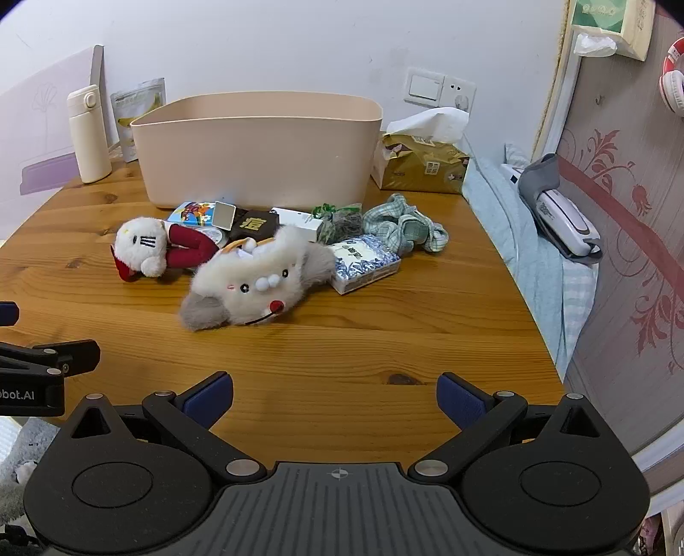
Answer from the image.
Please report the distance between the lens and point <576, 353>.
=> 57.0 centimeters
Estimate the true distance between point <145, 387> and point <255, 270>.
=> 11.3 centimeters
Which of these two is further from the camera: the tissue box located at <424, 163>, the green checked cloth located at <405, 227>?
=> the tissue box
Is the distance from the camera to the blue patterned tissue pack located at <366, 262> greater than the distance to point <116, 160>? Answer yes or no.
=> no
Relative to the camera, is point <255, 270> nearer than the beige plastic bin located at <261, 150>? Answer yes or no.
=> yes
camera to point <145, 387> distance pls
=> 18.3 centimeters
